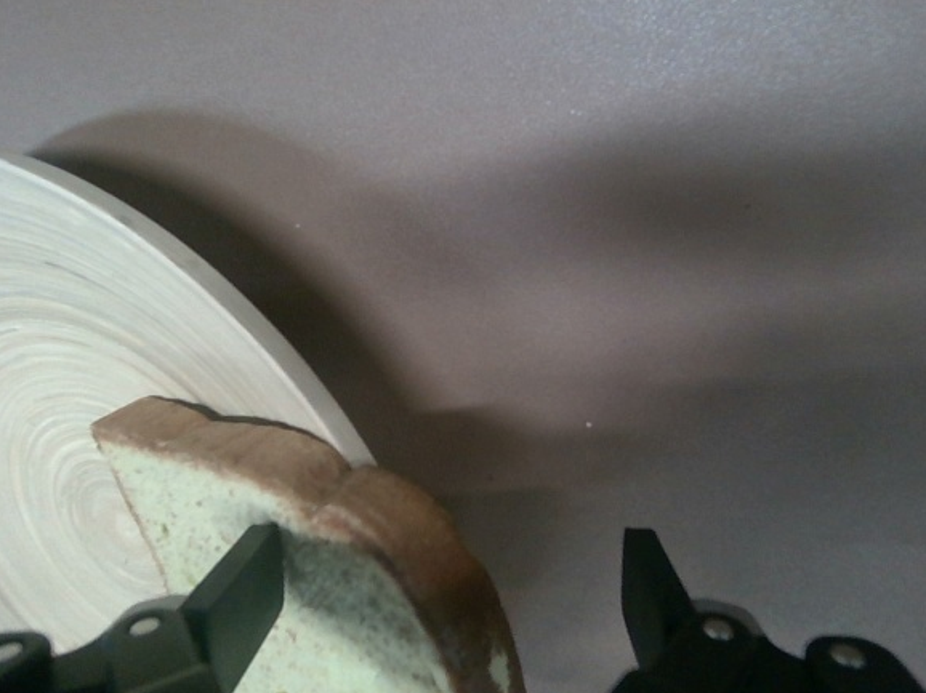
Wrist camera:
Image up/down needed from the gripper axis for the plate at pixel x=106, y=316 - Up
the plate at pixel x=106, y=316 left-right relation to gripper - Left
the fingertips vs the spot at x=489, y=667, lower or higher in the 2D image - Higher
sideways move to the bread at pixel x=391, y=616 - 1.4 cm to the left
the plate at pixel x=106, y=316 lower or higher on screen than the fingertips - Higher
